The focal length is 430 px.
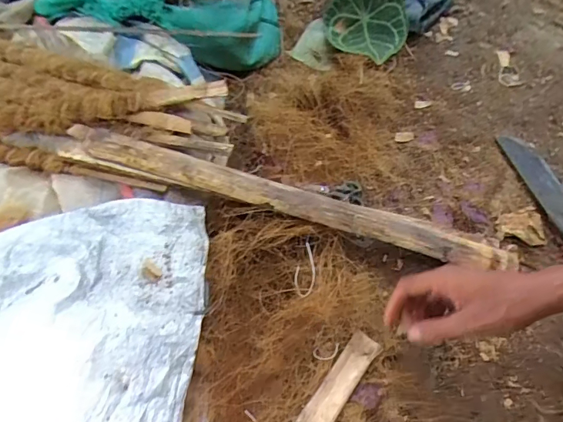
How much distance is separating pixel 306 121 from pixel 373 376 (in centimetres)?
43.1

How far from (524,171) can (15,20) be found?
86.0 cm

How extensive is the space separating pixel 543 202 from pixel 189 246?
538 mm

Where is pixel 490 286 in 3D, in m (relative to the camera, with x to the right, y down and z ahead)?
(0.200, 0.072, 0.409)

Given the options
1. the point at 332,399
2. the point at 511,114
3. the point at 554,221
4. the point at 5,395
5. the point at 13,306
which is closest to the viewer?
the point at 5,395

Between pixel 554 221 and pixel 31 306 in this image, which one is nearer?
pixel 31 306

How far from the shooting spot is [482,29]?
93.5cm

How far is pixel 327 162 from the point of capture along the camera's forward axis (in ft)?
2.395

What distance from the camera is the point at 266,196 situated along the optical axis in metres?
0.614

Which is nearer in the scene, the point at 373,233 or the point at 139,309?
the point at 139,309

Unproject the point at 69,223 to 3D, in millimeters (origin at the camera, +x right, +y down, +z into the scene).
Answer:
(-274, 16, 566)

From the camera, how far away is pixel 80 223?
571mm

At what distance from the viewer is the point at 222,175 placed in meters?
0.614

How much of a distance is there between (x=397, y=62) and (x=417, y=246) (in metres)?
0.456

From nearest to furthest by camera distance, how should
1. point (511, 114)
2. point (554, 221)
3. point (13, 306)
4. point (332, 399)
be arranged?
point (13, 306), point (332, 399), point (554, 221), point (511, 114)

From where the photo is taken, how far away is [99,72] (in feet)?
2.127

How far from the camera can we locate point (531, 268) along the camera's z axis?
636mm

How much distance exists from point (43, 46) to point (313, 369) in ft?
2.112

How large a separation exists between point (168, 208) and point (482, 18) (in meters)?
0.839

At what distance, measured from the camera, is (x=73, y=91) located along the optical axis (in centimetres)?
65.8

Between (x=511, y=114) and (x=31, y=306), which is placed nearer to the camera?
(x=31, y=306)

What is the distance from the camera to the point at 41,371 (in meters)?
0.447

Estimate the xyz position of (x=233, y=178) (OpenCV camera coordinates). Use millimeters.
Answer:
(-68, -46, 614)
